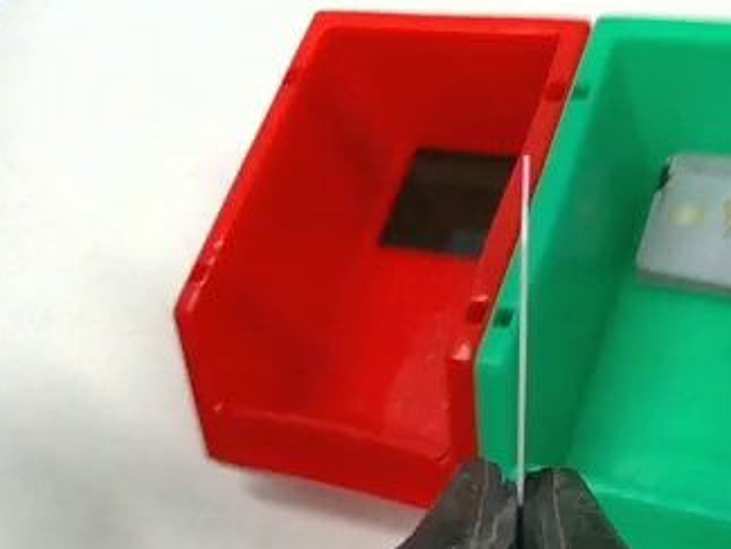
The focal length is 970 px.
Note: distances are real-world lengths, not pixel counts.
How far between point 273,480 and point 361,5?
10.19 inches

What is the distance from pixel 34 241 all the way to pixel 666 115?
0.332 metres

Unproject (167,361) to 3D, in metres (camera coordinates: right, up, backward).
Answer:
(-0.087, -0.040, -0.457)

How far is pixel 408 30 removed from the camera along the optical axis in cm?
38.3

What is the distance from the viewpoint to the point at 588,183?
0.333 metres

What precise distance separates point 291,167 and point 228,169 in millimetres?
118

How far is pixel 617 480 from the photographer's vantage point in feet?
1.104

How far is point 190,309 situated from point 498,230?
113 millimetres

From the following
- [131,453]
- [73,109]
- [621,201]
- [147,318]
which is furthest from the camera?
[73,109]

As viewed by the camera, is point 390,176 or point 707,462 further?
point 390,176

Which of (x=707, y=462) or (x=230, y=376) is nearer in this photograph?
(x=707, y=462)

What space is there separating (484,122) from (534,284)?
12.6 centimetres

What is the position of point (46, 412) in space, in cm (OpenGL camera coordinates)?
(-14.3, -6.5, -47.1)

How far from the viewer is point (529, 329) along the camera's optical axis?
30.9 cm

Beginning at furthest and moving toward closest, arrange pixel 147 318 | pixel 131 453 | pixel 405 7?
pixel 405 7
pixel 147 318
pixel 131 453

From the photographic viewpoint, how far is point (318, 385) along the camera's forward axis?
40.6 centimetres

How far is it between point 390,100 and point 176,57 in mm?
184

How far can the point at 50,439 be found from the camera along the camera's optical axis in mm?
462

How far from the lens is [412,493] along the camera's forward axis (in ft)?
1.100

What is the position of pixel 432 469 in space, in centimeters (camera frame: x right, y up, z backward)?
(2.3, -6.6, -32.6)

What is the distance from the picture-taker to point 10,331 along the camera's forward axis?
1.666 ft

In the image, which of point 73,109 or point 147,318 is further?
point 73,109

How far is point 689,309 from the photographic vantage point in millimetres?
359
